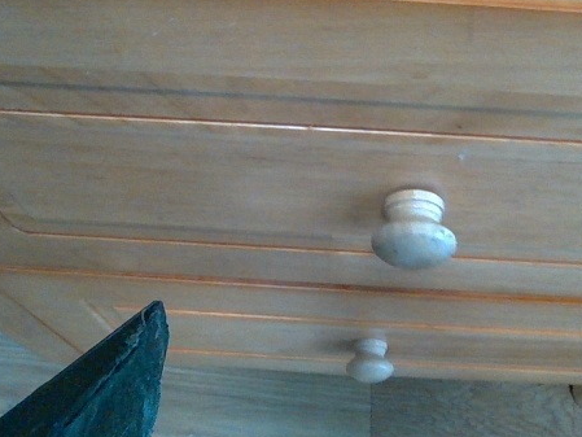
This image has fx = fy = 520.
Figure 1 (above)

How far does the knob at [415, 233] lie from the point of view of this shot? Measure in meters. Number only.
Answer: 0.141
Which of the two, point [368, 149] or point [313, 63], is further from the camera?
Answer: point [368, 149]
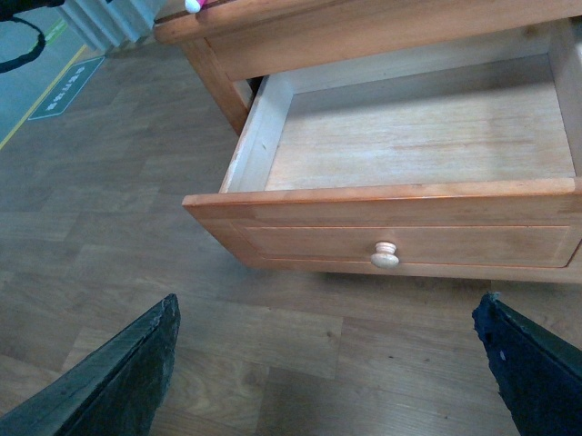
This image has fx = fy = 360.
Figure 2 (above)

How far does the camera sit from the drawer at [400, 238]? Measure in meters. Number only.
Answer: 0.315
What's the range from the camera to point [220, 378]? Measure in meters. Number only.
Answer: 0.675
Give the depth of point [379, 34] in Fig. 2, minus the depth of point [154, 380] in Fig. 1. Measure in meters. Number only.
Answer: 0.248
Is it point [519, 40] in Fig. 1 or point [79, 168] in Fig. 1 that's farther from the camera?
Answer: point [79, 168] in Fig. 1
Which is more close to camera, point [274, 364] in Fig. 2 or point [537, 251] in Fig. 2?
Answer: point [537, 251] in Fig. 2
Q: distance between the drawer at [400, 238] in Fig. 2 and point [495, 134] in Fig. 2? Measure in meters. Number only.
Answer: 0.183
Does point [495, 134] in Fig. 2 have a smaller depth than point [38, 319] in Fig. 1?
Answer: no
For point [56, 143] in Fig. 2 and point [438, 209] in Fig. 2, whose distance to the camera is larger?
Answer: point [56, 143] in Fig. 2
